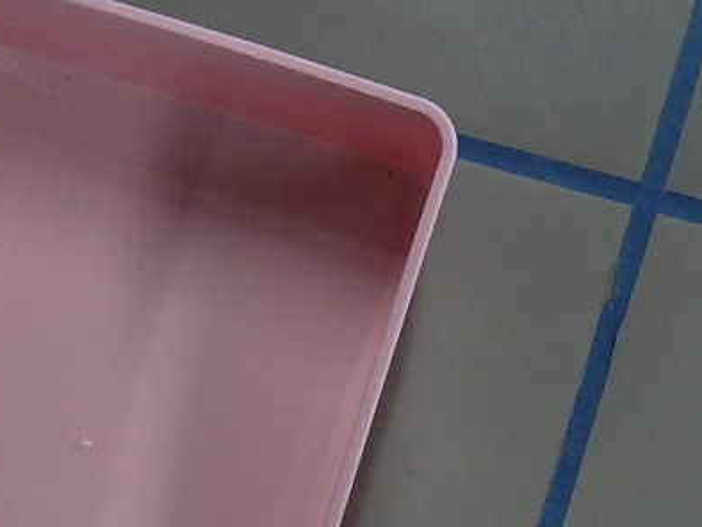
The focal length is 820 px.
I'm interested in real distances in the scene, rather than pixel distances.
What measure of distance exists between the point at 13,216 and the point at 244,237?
0.103m

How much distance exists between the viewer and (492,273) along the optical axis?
0.346 metres

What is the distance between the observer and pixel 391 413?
351 millimetres

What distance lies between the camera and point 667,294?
337mm

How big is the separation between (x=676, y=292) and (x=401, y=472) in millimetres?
139

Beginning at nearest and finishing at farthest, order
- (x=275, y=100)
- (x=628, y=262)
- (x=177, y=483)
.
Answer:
1. (x=275, y=100)
2. (x=628, y=262)
3. (x=177, y=483)

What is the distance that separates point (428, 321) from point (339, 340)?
0.039m

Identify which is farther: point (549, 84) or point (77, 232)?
point (77, 232)

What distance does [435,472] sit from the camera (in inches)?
13.71

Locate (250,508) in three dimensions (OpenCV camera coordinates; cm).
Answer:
(-4.4, 10.6, 35.7)

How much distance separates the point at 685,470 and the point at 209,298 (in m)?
0.215

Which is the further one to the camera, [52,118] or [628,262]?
[52,118]

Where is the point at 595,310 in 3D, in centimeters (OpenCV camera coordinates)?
(10.3, 2.0, 34.1)

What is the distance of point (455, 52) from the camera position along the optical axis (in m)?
0.350

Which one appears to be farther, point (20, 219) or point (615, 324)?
point (20, 219)

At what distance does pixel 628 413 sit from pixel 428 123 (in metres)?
0.164

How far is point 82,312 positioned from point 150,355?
0.116ft

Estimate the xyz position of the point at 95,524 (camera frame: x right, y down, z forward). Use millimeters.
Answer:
(-112, 115, 366)

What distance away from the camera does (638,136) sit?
1.114 ft

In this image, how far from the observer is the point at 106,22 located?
0.909 ft

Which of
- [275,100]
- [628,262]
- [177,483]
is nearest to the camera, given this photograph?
[275,100]

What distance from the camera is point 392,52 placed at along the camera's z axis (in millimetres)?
353

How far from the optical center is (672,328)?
1.104 ft
